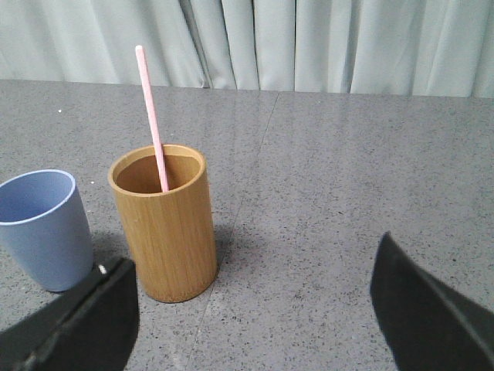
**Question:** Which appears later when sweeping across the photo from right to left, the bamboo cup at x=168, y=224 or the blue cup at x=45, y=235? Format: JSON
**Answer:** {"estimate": "the blue cup"}

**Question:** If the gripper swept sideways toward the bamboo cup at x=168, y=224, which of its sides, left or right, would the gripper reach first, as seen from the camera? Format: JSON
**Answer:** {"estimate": "right"}

